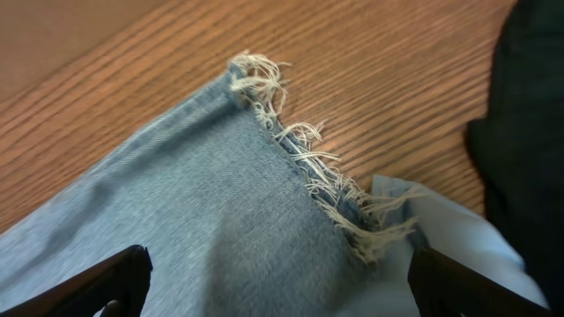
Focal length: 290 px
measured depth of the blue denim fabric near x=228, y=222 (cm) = 15.3
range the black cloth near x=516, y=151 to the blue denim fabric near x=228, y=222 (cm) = 14.0
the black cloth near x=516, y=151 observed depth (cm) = 12.4
